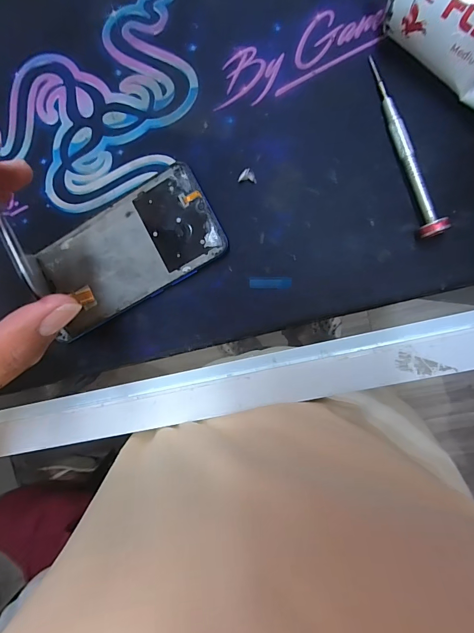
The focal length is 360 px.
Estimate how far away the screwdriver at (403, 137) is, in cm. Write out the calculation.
Opposite edges: (371, 55), (425, 239)
Physical size across the view ≈ 12.2 cm
Size in pixels = √((425 - 371)² + (239 - 55)²) = 192 px
Distance from the camera = focal length × physical size / size in pixels = 360 × 12.2 / 192 = 22.9 cm
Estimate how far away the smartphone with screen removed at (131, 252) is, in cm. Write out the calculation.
Opposite edges: (52, 290), (207, 201)
Physical size across the view ≈ 13.3 cm
Size in pixels = √((207 - 52)² + (290 - 201)²) = 179 px
Distance from the camera = focal length × physical size / size in pixels = 360 × 13.3 / 179 = 26.7 cm
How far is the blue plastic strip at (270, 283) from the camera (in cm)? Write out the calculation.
Opposite edges: (248, 283), (291, 283)
Physical size across the view ≈ 3.1 cm
Size in pixels = 291 - 248 = 43 px
Distance from the camera = focal length × physical size / size in pixels = 360 × 3.1 / 43 = 26.0 cm
